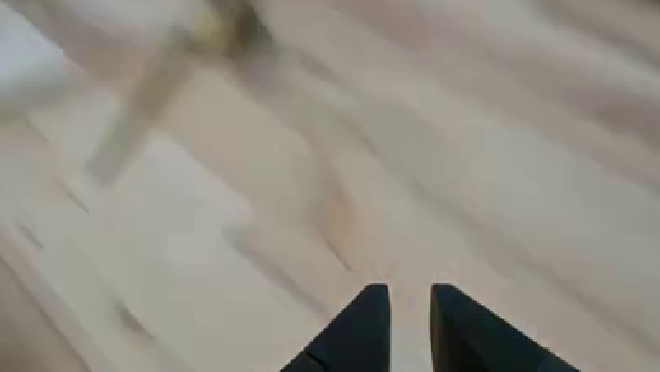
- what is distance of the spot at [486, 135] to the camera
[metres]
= 0.248
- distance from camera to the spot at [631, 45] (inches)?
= 10.3
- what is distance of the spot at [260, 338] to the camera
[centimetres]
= 21.2
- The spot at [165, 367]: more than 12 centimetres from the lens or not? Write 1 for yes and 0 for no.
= 1
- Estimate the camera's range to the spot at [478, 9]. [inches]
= 11.7
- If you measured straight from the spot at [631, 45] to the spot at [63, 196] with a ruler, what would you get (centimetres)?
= 29.4
